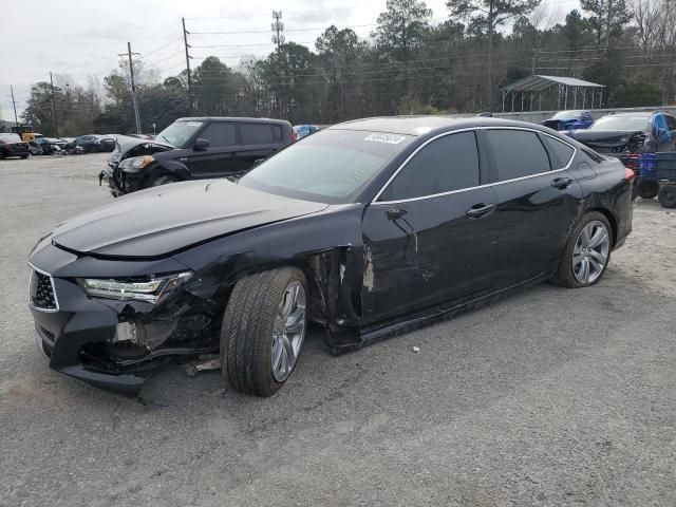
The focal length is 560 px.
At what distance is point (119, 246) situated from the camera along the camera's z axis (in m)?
3.00

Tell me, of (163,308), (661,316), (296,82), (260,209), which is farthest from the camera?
(296,82)

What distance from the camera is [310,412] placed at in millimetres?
3088

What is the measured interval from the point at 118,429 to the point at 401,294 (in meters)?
1.88

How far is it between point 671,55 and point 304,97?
1419 inches

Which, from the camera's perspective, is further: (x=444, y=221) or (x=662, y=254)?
(x=662, y=254)

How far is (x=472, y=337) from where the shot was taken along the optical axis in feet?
13.4

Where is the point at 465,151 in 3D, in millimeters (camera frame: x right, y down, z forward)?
(971, -778, 4246)

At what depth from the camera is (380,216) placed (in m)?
3.61

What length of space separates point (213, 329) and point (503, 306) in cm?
263

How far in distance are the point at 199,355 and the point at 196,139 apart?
7.14m

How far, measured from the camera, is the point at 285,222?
3.29 metres

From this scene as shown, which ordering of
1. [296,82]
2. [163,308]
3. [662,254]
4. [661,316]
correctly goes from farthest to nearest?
[296,82], [662,254], [661,316], [163,308]

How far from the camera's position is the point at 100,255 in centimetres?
295

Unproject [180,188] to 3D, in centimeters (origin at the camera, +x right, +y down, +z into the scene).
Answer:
(-122, -50, 432)

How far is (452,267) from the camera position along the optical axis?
13.1 feet

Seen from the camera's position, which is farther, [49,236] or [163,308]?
[49,236]

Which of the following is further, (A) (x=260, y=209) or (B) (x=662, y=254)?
(B) (x=662, y=254)

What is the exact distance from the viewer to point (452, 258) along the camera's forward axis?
13.0 feet

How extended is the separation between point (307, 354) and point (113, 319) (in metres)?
1.41

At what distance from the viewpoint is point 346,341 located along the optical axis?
358cm

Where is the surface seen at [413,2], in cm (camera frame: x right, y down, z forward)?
(825, -2739, 6078)

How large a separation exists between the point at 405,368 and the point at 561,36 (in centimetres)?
6316
